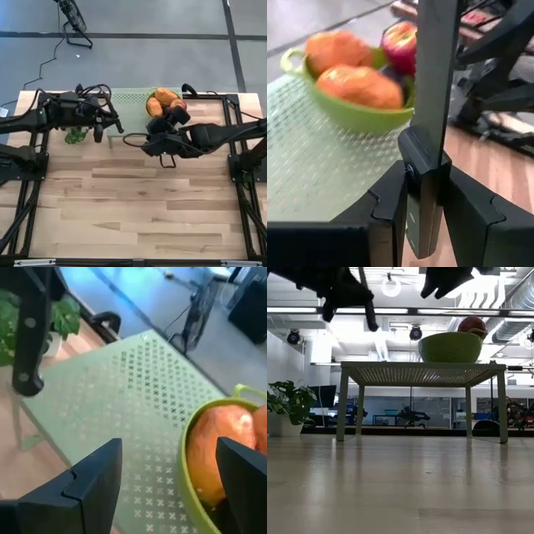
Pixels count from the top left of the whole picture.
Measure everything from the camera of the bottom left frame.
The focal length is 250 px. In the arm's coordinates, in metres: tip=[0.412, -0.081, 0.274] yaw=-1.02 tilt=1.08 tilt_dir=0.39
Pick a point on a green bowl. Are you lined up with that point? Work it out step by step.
Green bowl: pixel (185, 482)
Going straight down, the gripper lands at: (118, 523)
Error right in the image ≈ 0.036 m
Error up in the image ≈ 0.014 m
Image right, in the arm's axes = (cos(yaw), sin(yaw)) = (cos(-1.02), sin(-1.02)) = (0.523, -0.852)
Image up, in the arm's axes = (-sin(yaw), cos(yaw)) = (0.852, 0.523)
Move = error right * image right + error up * image up = 0.036 * (0.523, -0.852) + 0.014 * (0.852, 0.523) = (0.031, -0.023) m
Goal = tip + move = (0.412, -0.081) + (0.031, -0.023) = (0.443, -0.104) m
Length of the move = sqrt(0.031^2 + (-0.023)^2) = 0.039 m
Lined up (within 0.02 m)? 0.039 >= 0.02, so no
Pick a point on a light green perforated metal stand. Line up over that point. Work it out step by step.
Light green perforated metal stand: pixel (129, 411)
Going straight down, the gripper lands at: (118, 523)
Error right in the image ≈ 0.003 m
Error up in the image ≈ 0.119 m
Image right, in the arm's axes = (cos(yaw), sin(yaw)) = (cos(-1.02), sin(-1.02)) = (0.523, -0.852)
Image up, in the arm's axes = (-sin(yaw), cos(yaw)) = (0.852, 0.523)
Move = error right * image right + error up * image up = 0.003 * (0.523, -0.852) + 0.119 * (0.852, 0.523) = (0.103, 0.060) m
Goal = tip + move = (0.412, -0.081) + (0.103, 0.060) = (0.515, -0.021) m
Length of the move = sqrt(0.103^2 + 0.060^2) = 0.119 m
Lined up before the move (within 0.02 m)? 0.119 >= 0.02, so no
